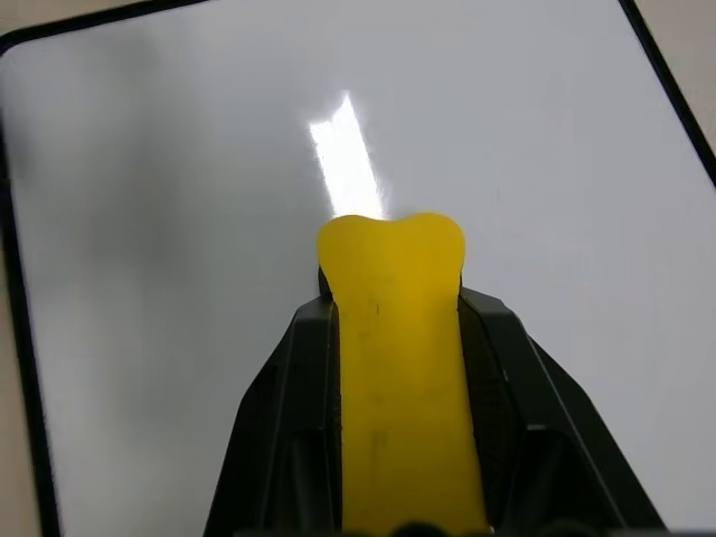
[request] If I'm looking through this camera, how far away is the eraser @ (x=394, y=370)?
[reply] ~3.3 inches
[request] What's the distance to the spot at pixel (x=220, y=298) from the camera position?
[reply] ~4.6 inches
[request] From where the camera stands, is the spot at pixel (x=286, y=406) or the spot at pixel (x=351, y=339) closer?
[reply] the spot at pixel (x=286, y=406)
[request] Which is nearer to the camera, would you say: the spot at pixel (x=482, y=194) or the spot at pixel (x=78, y=482)?
[reply] the spot at pixel (x=78, y=482)
[request] Depth to the spot at pixel (x=465, y=194), please.
[reply] ~5.1 inches
[request] Give me the depth of the spot at pixel (x=216, y=165).
[reply] ~4.9 inches
